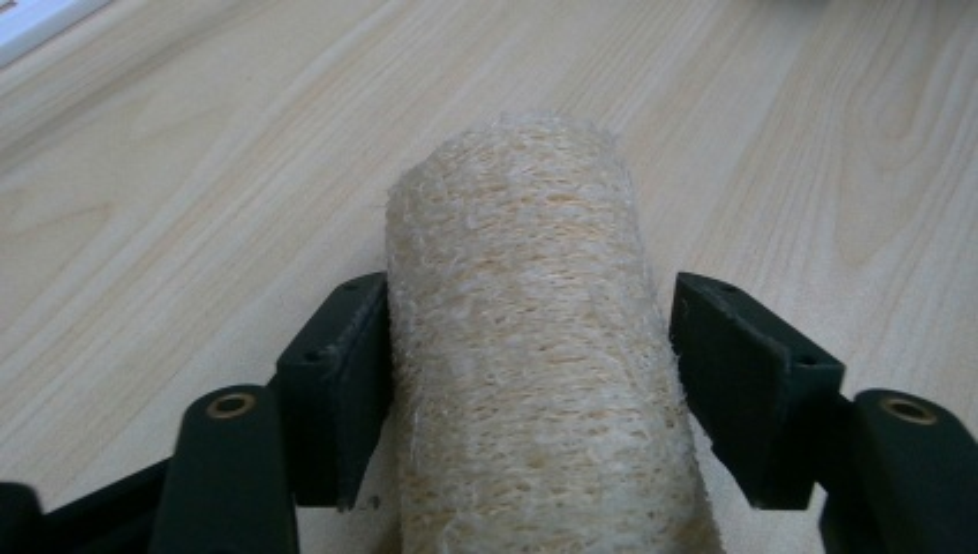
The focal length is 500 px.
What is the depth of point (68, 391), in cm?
10.8
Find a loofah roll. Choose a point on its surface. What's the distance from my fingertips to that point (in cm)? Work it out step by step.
Where the fingertips would meet: at (531, 310), depth ≈ 11.4 cm
Loofah roll: at (545, 444), depth ≈ 5.8 cm
Forward = object depth - fingertip depth = 5.8 - 11.4 = -5.6 cm
Right of the fingertips ≈ -0.3 cm
Down from the fingertips ≈ 1.2 cm
Straight-line distance = sqrt(forward^2 + right^2 + down^2) = sqrt((-5.6)^2 + (-0.3)^2 + 1.2^2) = 5.7 cm
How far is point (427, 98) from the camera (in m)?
0.15
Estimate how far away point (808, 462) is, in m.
0.07
